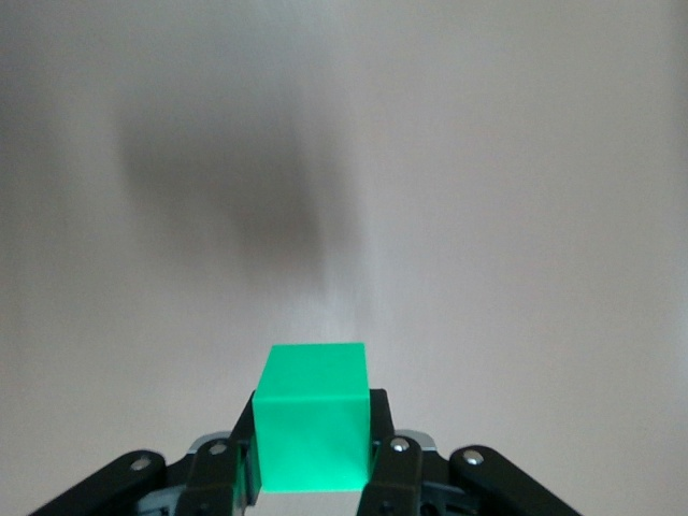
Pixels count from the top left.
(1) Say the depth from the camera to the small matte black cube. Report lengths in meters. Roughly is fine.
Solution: I'd need a view that shows the small matte black cube, and this one doesn't.
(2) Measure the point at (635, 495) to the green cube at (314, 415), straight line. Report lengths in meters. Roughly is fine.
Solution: My estimate is 0.33 metres.
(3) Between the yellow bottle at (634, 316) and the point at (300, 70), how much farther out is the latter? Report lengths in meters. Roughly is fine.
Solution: This image doesn't seem to have a yellow bottle in it.
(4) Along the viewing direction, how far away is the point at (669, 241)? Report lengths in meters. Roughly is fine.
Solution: 0.30 metres from the camera.
